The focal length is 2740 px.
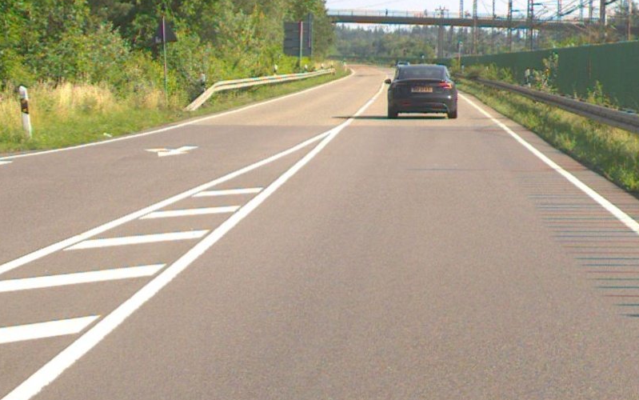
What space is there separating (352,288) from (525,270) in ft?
6.57

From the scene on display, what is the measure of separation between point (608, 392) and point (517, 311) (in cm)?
379

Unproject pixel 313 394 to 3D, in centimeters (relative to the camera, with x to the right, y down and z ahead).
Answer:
(-3, 87, 1243)

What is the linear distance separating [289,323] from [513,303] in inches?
77.7

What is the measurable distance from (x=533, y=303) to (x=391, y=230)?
6.95m

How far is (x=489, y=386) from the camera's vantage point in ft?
41.2

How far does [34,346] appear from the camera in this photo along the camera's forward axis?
1432 centimetres

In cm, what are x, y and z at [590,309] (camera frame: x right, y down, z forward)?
(164, 66, 1659)

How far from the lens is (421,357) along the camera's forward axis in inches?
548

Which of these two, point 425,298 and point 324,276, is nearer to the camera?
point 425,298

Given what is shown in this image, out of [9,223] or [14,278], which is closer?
[14,278]

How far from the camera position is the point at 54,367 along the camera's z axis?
13396 millimetres

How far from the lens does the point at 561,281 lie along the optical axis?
18.7m

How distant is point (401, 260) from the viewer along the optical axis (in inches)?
802

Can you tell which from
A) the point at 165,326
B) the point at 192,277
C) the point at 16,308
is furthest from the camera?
the point at 192,277

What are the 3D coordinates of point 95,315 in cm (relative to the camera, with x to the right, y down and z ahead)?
(-129, 66, 1593)

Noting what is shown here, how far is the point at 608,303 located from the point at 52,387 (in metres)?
5.28

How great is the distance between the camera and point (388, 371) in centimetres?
1320

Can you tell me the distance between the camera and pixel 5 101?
176 ft

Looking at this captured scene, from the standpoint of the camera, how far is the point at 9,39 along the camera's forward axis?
59642 mm

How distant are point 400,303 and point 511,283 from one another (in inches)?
61.3

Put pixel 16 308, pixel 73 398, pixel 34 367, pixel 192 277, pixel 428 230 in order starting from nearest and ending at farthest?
pixel 73 398
pixel 34 367
pixel 16 308
pixel 192 277
pixel 428 230

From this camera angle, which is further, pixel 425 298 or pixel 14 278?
pixel 14 278
